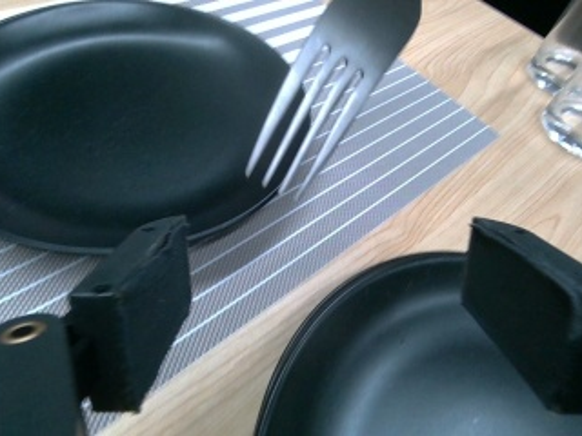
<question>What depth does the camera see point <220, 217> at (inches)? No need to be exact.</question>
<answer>8</answer>
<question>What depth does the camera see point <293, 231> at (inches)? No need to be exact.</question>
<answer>9</answer>
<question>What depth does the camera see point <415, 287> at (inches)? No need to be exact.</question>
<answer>7</answer>
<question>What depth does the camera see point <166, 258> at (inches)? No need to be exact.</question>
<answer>3</answer>
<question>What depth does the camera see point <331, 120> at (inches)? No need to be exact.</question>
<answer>11</answer>
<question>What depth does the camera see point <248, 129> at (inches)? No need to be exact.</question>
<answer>10</answer>
